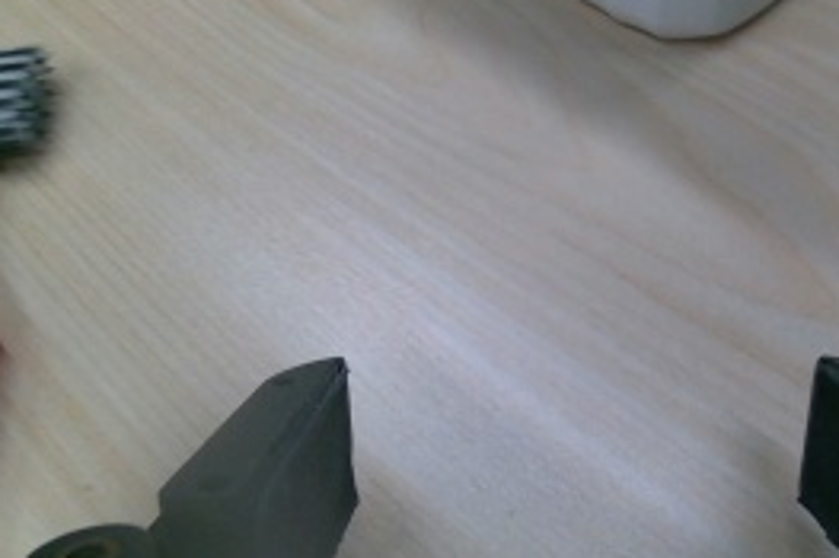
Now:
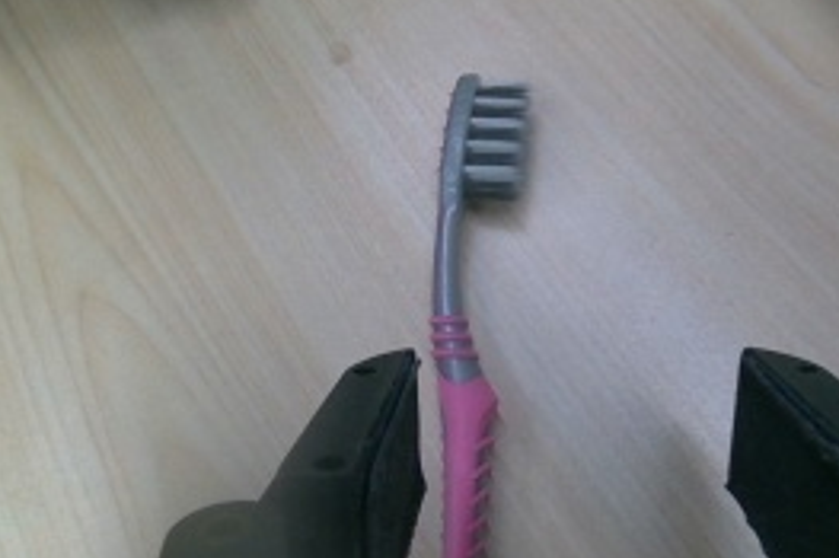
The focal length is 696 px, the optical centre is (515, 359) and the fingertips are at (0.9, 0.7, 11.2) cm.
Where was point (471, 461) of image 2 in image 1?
out of view
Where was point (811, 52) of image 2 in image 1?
out of view
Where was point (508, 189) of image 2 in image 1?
[18, 139]
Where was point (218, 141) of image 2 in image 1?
out of view
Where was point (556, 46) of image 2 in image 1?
[95, 25]
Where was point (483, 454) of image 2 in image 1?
out of view
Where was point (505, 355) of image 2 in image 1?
[17, 293]
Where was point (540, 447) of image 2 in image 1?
[50, 373]
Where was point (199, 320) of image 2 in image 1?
out of view
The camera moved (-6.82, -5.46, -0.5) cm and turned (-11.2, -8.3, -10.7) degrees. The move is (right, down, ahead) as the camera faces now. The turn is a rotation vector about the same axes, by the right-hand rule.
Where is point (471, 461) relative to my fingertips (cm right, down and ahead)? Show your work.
Same point in image 1: out of view, so can't triangulate
Depth by eye ~ 12.8 cm
Right of the camera = (x - centre x) * depth / focal length = (471 - 515) * 12.8 / 696 = -0.8 cm
Down from the camera = (y - centre y) * depth / focal length = (461 - 359) * 12.8 / 696 = 1.9 cm
From the fingertips = (right, down, depth) - fingertips = (-0.8, 1.9, 12.8) - (0.9, 0.7, 11.2) = (-1.7, 1.2, 1.6) cm
Would the fingertips close on that exact spot? maybe
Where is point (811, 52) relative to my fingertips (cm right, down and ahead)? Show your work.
Same point in image 1: out of view, so can't triangulate
Depth by eye ~ 15.5 cm
Right of the camera = (x - centre x) * depth / focal length = (811 - 515) * 15.5 / 696 = 6.6 cm
Down from the camera = (y - centre y) * depth / focal length = (52 - 359) * 15.5 / 696 = -6.8 cm
From the fingertips = (right, down, depth) - fingertips = (6.6, -6.8, 15.5) - (0.9, 0.7, 11.2) = (5.7, -7.5, 4.3) cm
Would the fingertips close on that exact spot? no
